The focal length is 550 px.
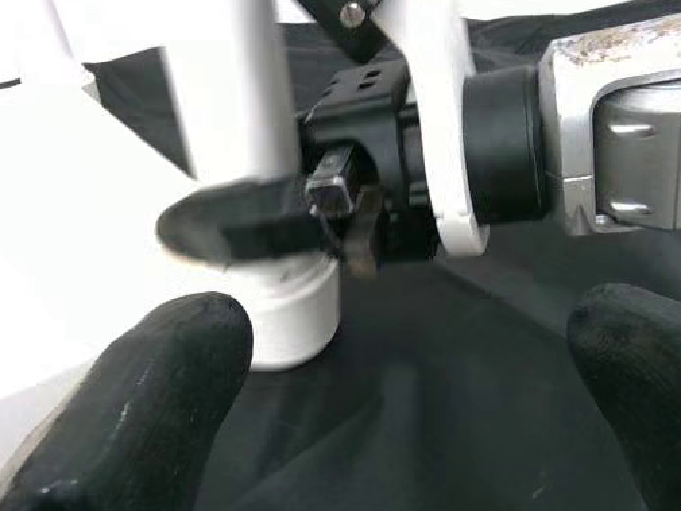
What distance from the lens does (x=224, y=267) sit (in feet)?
0.589

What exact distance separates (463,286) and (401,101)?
0.122 m

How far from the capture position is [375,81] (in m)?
0.158

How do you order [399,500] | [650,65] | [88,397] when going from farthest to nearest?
[399,500], [650,65], [88,397]

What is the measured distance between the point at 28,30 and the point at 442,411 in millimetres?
428

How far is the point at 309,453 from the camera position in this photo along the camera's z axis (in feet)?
0.627

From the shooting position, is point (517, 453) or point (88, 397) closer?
point (88, 397)

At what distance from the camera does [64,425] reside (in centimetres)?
6.1

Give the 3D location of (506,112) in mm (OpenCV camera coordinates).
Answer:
(44, -38, 146)

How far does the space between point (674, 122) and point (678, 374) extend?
8.1cm

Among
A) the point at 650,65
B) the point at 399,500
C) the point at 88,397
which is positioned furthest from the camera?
the point at 399,500

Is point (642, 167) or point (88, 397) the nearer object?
point (88, 397)

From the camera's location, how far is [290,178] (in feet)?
0.525

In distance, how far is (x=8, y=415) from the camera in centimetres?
17.5

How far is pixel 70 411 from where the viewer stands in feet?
0.207

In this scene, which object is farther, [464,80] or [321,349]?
[321,349]

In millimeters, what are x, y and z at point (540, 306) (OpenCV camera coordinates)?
(88, 23, 237)

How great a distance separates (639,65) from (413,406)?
13.3 centimetres

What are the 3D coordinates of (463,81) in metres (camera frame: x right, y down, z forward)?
(0.033, -0.046, 0.147)

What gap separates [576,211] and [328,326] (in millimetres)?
105

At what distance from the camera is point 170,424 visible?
0.225 ft

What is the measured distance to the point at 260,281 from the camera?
18.7 cm

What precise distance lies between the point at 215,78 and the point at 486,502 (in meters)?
0.152
